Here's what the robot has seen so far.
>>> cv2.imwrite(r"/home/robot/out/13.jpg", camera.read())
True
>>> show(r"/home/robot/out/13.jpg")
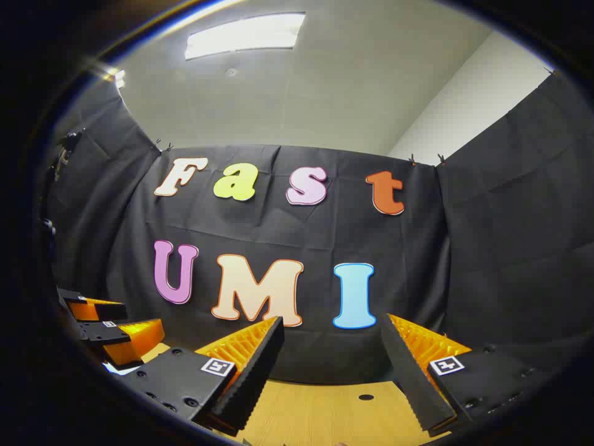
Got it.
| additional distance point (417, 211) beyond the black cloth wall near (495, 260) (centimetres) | 38 |
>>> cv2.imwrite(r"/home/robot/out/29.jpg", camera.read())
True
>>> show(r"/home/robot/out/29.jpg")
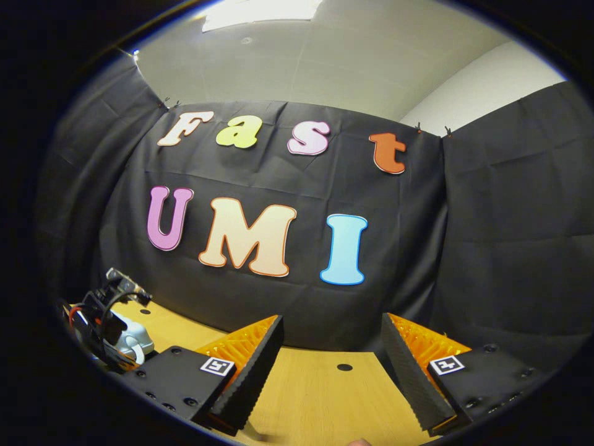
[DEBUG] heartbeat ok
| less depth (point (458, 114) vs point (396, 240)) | point (396, 240) |
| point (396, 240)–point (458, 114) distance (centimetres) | 130 |
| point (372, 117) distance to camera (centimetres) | 92 |
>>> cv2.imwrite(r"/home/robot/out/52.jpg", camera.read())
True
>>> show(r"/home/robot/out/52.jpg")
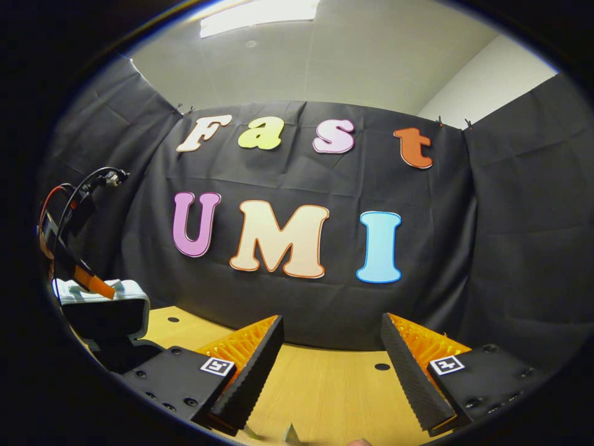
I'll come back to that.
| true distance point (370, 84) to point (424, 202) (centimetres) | 185 |
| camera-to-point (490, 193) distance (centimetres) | 57 |
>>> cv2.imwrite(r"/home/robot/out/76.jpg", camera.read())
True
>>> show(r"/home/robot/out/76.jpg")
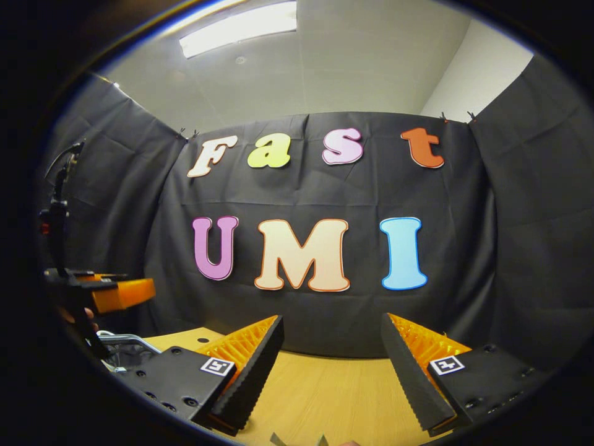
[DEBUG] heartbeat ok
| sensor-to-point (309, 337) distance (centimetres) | 63 |
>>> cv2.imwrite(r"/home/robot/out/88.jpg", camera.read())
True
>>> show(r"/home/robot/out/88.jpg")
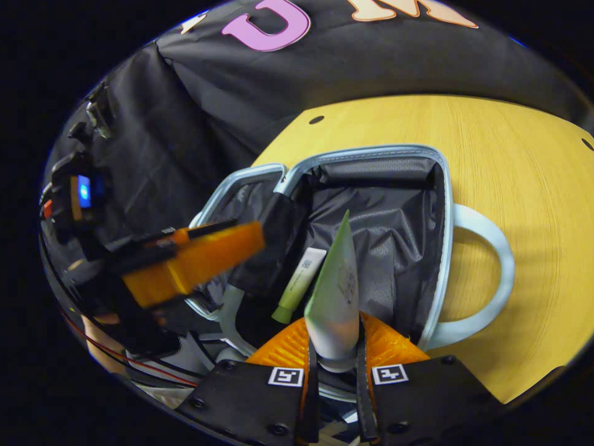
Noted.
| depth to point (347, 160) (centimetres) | 27 |
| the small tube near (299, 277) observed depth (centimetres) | 27 |
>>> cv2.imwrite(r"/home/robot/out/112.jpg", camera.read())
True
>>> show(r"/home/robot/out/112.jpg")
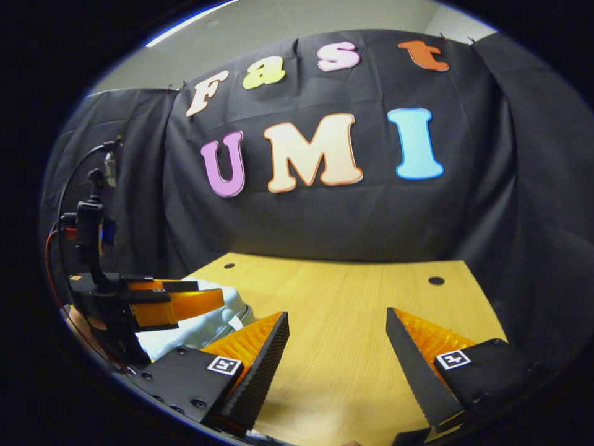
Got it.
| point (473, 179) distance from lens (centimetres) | 51 |
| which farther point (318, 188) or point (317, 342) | point (318, 188) |
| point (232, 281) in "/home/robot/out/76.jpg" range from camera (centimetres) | 76 |
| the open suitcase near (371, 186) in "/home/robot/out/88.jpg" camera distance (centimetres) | 29 |
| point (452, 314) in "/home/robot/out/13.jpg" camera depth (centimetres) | 60 |
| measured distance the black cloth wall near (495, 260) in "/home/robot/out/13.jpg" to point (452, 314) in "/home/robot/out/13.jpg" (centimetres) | 35 |
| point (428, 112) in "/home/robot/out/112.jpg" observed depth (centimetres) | 51 |
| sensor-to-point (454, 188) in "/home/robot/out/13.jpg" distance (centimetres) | 79 |
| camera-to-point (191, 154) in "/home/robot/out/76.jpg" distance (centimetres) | 113 |
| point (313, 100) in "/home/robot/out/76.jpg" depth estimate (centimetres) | 192 |
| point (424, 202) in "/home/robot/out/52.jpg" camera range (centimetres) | 72 |
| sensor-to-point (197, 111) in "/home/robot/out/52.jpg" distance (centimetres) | 107 |
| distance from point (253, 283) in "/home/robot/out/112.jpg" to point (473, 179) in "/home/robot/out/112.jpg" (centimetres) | 94 |
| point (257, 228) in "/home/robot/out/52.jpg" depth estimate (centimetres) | 76 |
